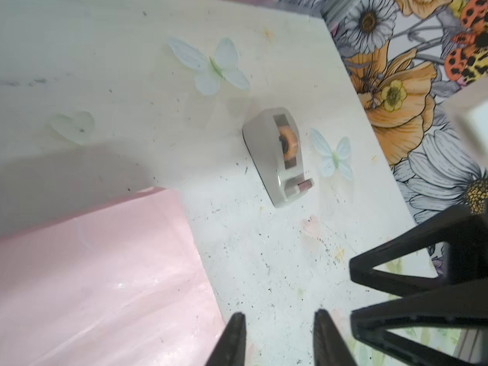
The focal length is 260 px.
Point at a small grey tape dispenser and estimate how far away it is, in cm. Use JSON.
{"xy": [278, 157], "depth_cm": 33.1}
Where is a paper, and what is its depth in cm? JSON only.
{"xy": [60, 296], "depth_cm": 14.7}
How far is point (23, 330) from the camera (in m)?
0.135
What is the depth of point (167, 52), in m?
0.329
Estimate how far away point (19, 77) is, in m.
0.232
